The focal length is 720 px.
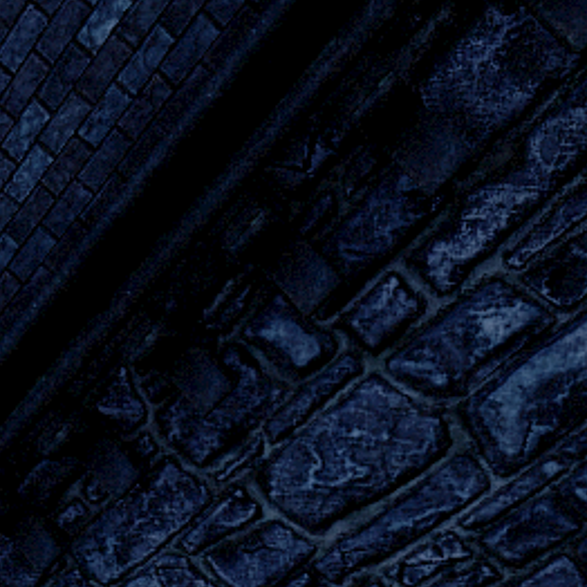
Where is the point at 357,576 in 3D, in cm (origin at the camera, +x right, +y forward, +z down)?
(47, 533, 216)

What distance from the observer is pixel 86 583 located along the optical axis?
5.51m

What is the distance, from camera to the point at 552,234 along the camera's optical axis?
460 cm

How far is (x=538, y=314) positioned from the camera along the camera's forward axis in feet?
15.5

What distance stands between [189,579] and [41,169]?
3333mm

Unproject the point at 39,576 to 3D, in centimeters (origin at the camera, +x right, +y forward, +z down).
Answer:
(-212, 552, 237)

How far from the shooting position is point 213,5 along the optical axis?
12.7 ft

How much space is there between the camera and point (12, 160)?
4.12 m

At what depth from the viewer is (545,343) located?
4.78 metres

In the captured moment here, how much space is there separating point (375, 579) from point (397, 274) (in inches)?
92.1

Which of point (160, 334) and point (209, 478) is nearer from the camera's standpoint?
point (160, 334)

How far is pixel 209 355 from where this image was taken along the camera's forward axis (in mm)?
4820

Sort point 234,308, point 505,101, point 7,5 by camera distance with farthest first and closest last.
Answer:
point 234,308, point 505,101, point 7,5

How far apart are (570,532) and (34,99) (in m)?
4.48

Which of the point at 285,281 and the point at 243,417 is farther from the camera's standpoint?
the point at 243,417

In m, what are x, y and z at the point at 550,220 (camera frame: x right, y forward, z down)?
(1.47, 4.58, -0.39)

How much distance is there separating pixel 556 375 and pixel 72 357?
3.10 meters

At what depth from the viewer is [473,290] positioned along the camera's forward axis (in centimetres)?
471

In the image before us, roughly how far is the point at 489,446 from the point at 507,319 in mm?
899

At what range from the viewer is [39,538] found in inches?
206

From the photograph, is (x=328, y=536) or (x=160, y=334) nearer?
(x=160, y=334)

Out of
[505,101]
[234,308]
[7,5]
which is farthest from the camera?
[234,308]

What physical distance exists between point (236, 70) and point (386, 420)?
8.14ft
